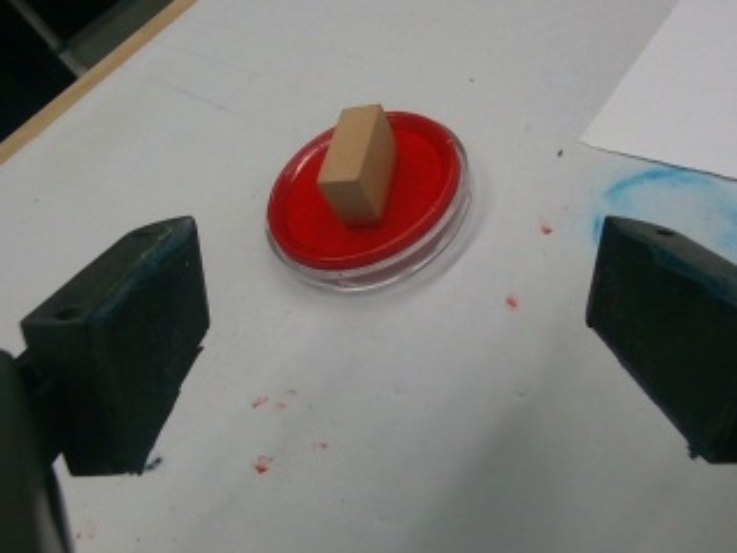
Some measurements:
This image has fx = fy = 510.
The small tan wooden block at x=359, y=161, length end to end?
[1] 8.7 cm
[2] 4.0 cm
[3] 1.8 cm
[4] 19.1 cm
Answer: 2
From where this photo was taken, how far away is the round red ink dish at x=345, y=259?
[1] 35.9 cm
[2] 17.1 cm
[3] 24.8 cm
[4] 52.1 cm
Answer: 2
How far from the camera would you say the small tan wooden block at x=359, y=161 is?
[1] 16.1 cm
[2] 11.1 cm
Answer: 1
